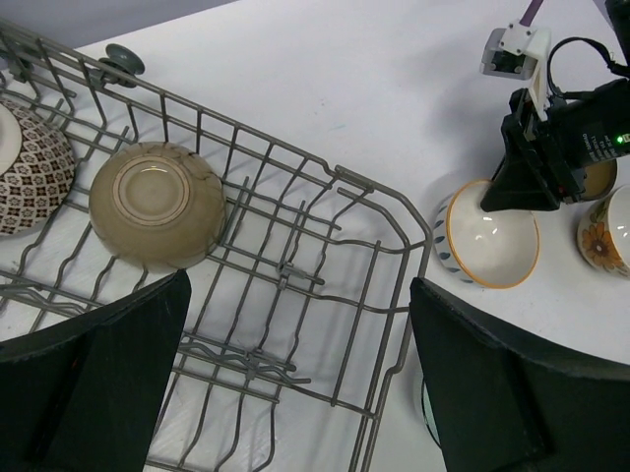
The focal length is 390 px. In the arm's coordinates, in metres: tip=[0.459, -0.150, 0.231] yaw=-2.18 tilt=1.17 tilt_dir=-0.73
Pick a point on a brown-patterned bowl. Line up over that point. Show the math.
Brown-patterned bowl: at (35, 151)
Spot straight below the gripper: (242, 319)
Error right in the image ≈ -0.165 m
Error up in the image ≈ 0.113 m
Image right, in the arm's axes = (cos(yaw), sin(yaw)) = (cos(-2.18), sin(-2.18)) = (-0.572, -0.820)
Image up, in the arm's axes = (-sin(yaw), cos(yaw)) = (0.820, -0.572)
Move = error right × image right + error up × image up = -0.165 × (-0.572, -0.820) + 0.113 × (0.820, -0.572) = (0.187, 0.071) m
Target = tip + move = (0.459, -0.150) + (0.187, 0.071) = (0.646, -0.079) m
Length of the move = √(0.187² + 0.071²) = 0.200 m
Lined up to begin with (within 0.02 m)? 0.200 ≥ 0.02, so no
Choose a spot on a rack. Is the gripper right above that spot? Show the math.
Rack: at (298, 328)
Spot straight below the gripper: (242, 319)
Error right in the image ≈ 0.052 m
Error up in the image ≈ -0.006 m
Image right, in the arm's axes = (cos(yaw), sin(yaw)) = (cos(-2.18), sin(-2.18)) = (-0.572, -0.820)
Image up, in the arm's axes = (-sin(yaw), cos(yaw)) = (0.820, -0.572)
Move = error right × image right + error up × image up = 0.052 × (-0.572, -0.820) + (-0.006) × (0.820, -0.572) = (-0.035, -0.039) m
Target = tip + move = (0.459, -0.150) + (-0.035, -0.039) = (0.424, -0.189) m
Length of the move = √((-0.035)² + (-0.039)²) = 0.052 m
Lined up (within 0.02 m)? 0.052 ≥ 0.02, so no
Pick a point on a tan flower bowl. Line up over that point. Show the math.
Tan flower bowl: at (604, 225)
Spot straight below the gripper: (242, 319)
Error right in the image ≈ 0.398 m
Error up in the image ≈ 0.116 m
Image right, in the arm's axes = (cos(yaw), sin(yaw)) = (cos(-2.18), sin(-2.18)) = (-0.572, -0.820)
Image up, in the arm's axes = (-sin(yaw), cos(yaw)) = (0.820, -0.572)
Move = error right × image right + error up × image up = 0.398 × (-0.572, -0.820) + 0.116 × (0.820, -0.572) = (-0.133, -0.393) m
Target = tip + move = (0.459, -0.150) + (-0.133, -0.393) = (0.326, -0.543) m
Length of the move = √((-0.133)² + (-0.393)²) = 0.415 m
Lined up to begin with (within 0.02 m)? 0.415 ≥ 0.02, so no
